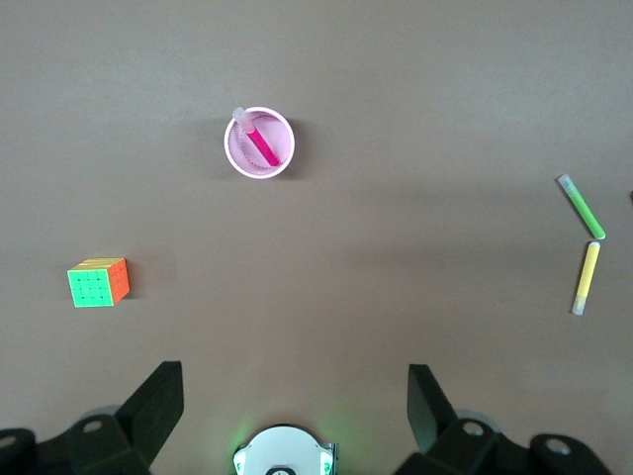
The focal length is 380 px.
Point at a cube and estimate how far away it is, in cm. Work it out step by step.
Pixel: (98, 282)
Edges: (96, 258), (101, 307)
Apparent span = √((101 - 96)² + (307 - 258)²) = 49 px
Real span ≈ 7.9 cm
Distance = focal length × real span / apparent span = 380 × 7.9 / 49 = 61.3 cm
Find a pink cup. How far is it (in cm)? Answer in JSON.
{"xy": [259, 142], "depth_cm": 52.7}
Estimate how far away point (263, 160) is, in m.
0.584
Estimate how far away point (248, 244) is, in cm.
62.7
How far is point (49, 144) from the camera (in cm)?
57.5
